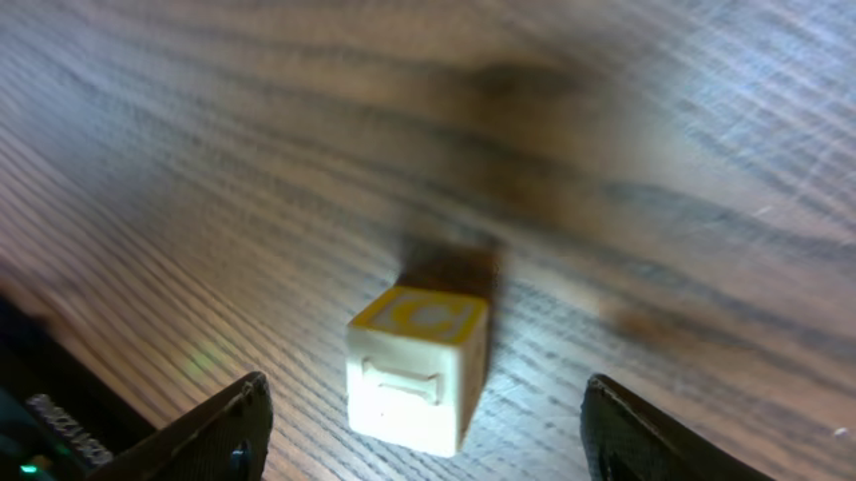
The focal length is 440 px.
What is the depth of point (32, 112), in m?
0.171
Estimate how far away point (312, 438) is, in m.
0.160
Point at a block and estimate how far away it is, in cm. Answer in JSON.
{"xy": [417, 334], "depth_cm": 10.5}
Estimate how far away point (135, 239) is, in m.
0.168
